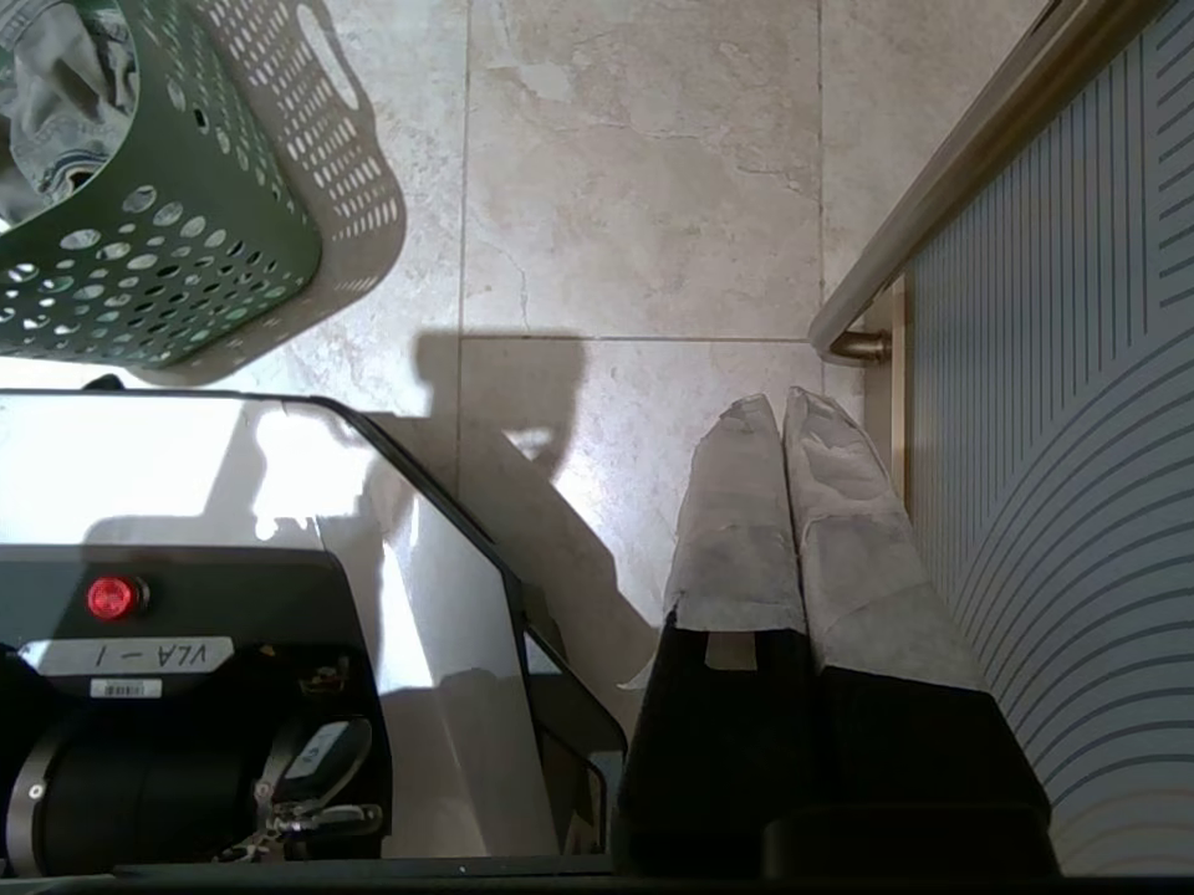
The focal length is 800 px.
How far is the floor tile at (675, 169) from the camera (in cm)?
73.8
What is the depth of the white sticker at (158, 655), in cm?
46.2
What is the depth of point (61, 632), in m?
0.459
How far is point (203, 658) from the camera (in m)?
0.463
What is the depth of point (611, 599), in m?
0.717
